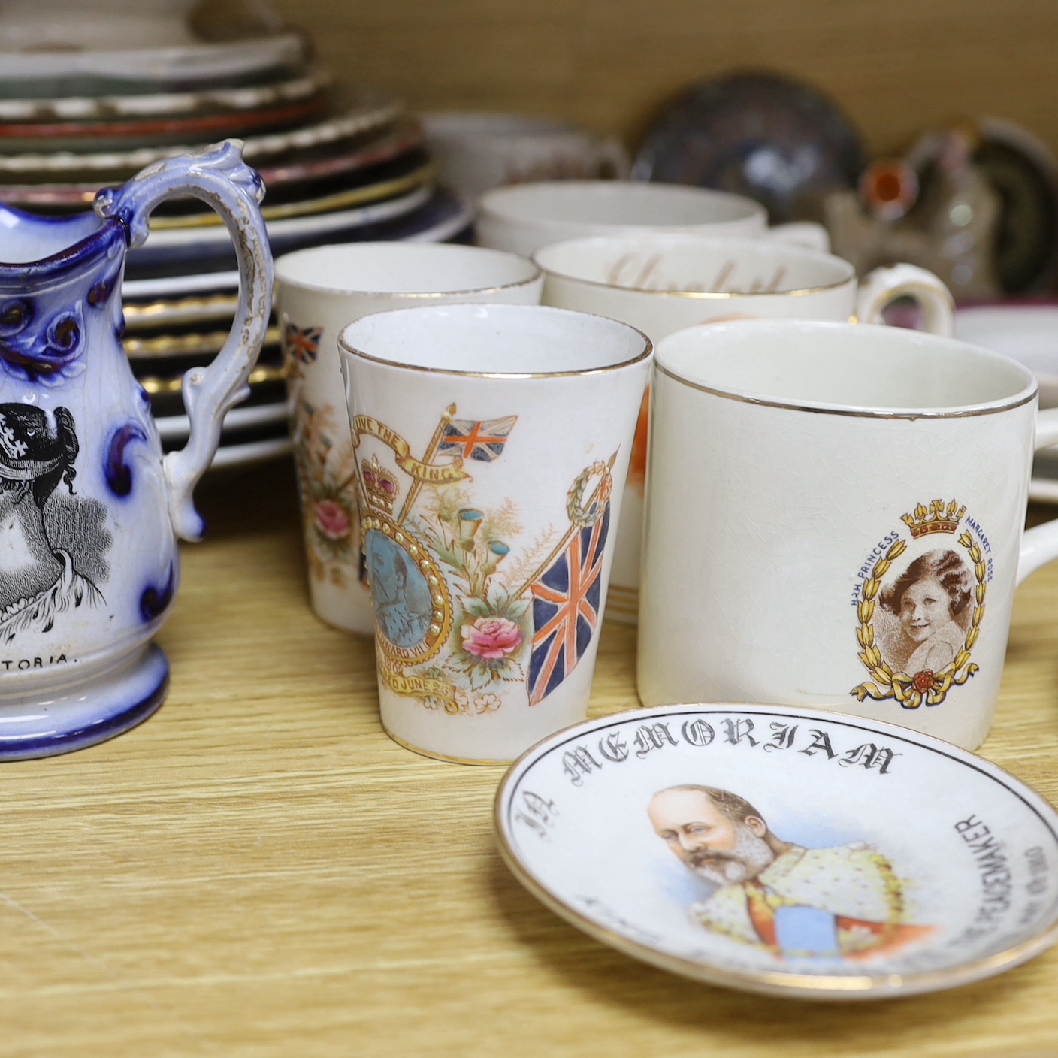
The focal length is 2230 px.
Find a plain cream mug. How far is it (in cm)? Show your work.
Location: (708, 296)
Edges: (546, 303), (914, 265)
Size in the image = √((914 - 546)² + (303 - 265)²) = 370 px
Physical size ≈ 9.5 cm
Depth = focal length · physical size / size in the image = 2230 · 9.5 / 370 = 57.3 cm
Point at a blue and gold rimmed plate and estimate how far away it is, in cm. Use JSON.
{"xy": [789, 849], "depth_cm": 46.1}
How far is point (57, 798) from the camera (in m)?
0.485
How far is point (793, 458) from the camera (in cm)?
47.7
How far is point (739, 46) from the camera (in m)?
0.767
